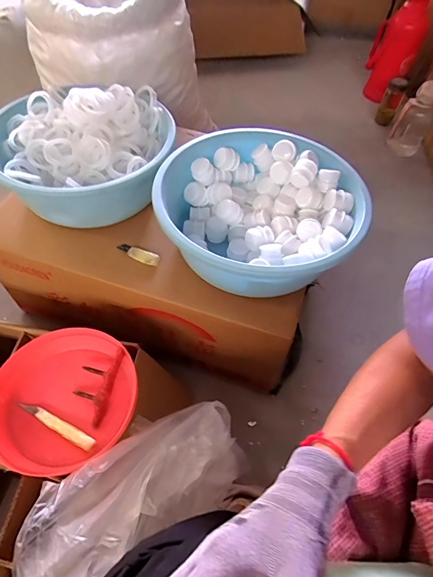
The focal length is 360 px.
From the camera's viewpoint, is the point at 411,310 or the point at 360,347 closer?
the point at 411,310

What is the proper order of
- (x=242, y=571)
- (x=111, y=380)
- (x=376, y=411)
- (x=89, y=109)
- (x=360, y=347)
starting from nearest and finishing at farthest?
(x=242, y=571), (x=376, y=411), (x=111, y=380), (x=89, y=109), (x=360, y=347)

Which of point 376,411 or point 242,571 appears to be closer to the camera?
point 242,571

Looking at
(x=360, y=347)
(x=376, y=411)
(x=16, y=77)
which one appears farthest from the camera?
(x=16, y=77)

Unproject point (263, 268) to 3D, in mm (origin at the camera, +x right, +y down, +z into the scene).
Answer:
(68, -29, 525)

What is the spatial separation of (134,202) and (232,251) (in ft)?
0.704

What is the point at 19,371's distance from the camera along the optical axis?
604 mm

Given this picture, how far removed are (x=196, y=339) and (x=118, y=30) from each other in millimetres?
770

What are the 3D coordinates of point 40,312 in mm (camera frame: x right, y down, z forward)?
(-445, 61, 914)

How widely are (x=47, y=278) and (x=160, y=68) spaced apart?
0.689 m

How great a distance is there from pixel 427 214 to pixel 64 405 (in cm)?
143.5

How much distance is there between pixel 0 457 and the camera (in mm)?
520

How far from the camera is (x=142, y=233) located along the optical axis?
0.723m

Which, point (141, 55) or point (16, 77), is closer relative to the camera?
point (141, 55)

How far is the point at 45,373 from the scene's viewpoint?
0.617 meters

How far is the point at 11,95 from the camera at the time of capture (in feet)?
5.595

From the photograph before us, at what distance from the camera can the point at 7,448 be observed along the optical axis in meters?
0.533

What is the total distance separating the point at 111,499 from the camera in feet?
1.548

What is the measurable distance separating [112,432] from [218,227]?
0.414 m

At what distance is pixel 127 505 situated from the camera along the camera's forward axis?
473 millimetres

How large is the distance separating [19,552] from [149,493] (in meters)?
0.161

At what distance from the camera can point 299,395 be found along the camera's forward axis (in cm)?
84.5

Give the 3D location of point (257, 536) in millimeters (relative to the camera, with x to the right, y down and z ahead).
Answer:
(25, 155, 225)
